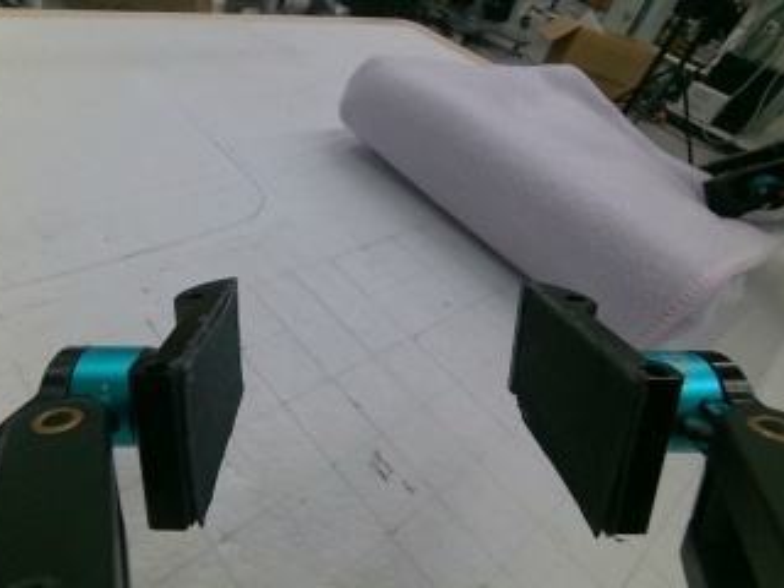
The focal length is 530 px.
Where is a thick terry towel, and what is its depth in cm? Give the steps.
Pixel: (510, 140)
Edge pixels: (396, 59), (717, 291)
Size in pixels = √((717 - 396)² + (291 - 59)²) = 396 px
Real size ≈ 17.5 cm
Depth = focal length × real size / size in pixels = 530 × 17.5 / 396 = 23.4 cm
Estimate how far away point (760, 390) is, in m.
0.226
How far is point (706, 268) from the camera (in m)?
0.195
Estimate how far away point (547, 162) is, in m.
0.228
